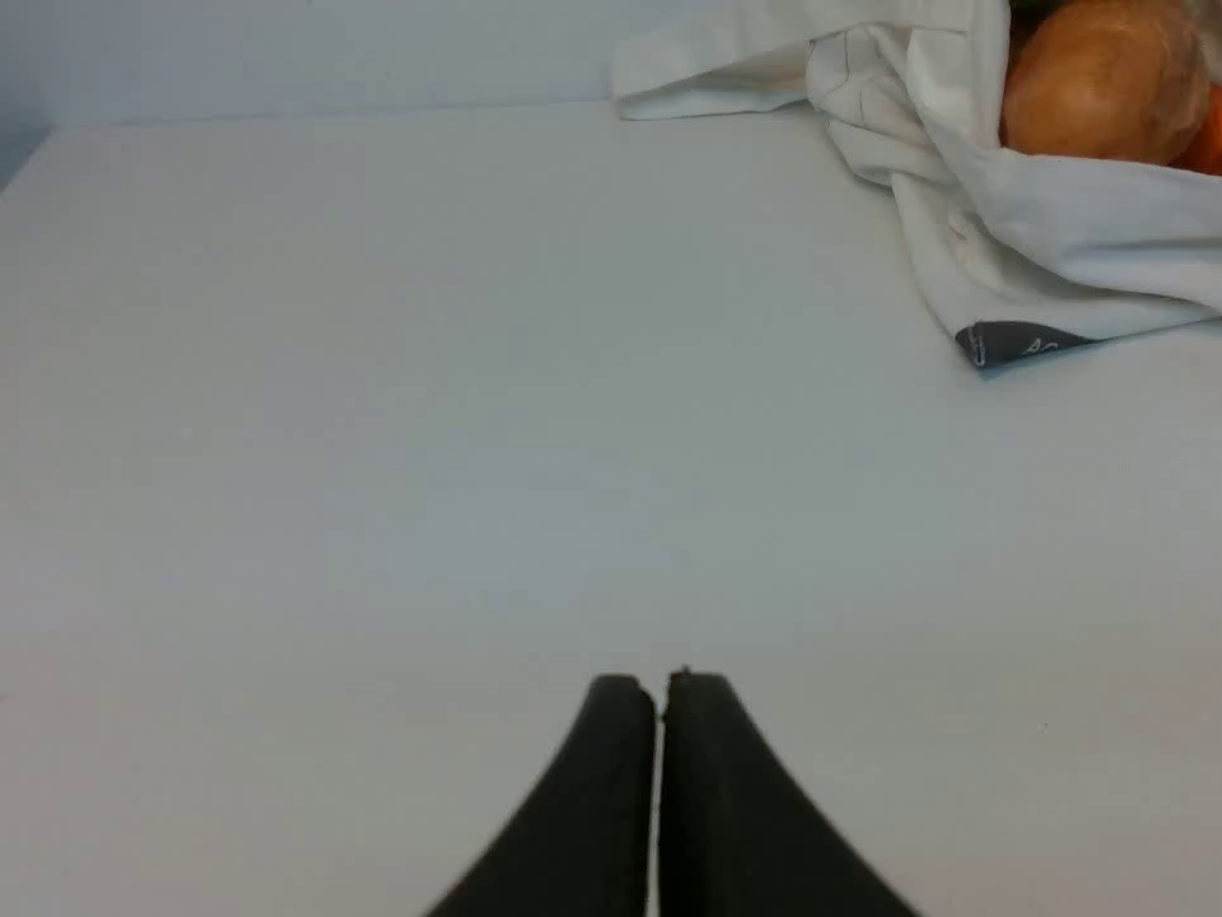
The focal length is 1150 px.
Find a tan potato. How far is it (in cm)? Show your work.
Position in the image: (1108, 74)
Opposite edges: (1007, 82), (1208, 82)
Apparent span = 1208 - 1007 = 201 px
Real span ≈ 6.5 cm
Distance = focal length × real span / apparent span = 1150 × 6.5 / 201 = 37.2 cm
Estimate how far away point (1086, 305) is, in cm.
37.9
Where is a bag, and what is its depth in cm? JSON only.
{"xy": [1073, 252], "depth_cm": 36.4}
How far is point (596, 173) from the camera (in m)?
0.493
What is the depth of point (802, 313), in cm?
40.5
